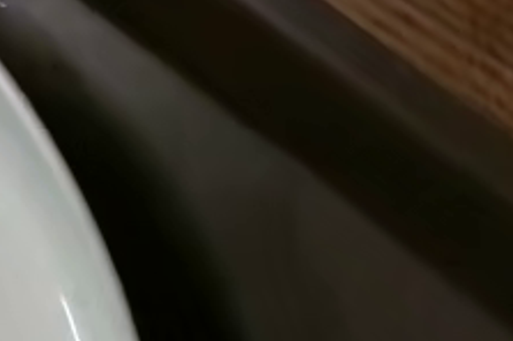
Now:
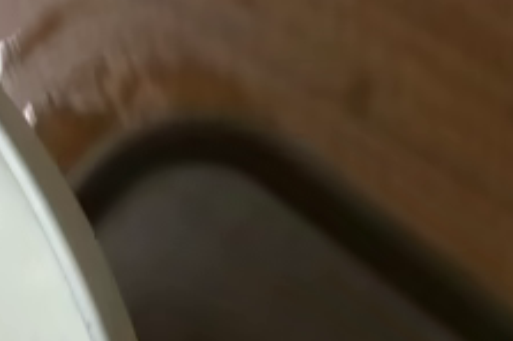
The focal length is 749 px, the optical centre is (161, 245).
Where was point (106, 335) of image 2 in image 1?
moved
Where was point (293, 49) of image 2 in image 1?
out of view
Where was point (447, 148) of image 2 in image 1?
out of view
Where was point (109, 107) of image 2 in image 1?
out of view
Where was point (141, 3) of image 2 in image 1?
out of view
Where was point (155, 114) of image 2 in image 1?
out of view
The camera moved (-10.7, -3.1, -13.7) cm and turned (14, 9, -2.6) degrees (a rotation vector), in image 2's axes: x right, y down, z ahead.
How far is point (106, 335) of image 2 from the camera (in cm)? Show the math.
Same point in image 1: it moved, so can't triangulate
Depth by eye ≈ 9.9 cm
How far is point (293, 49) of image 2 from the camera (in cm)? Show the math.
Same point in image 1: out of view, so can't triangulate
Depth by eye ≈ 26.1 cm
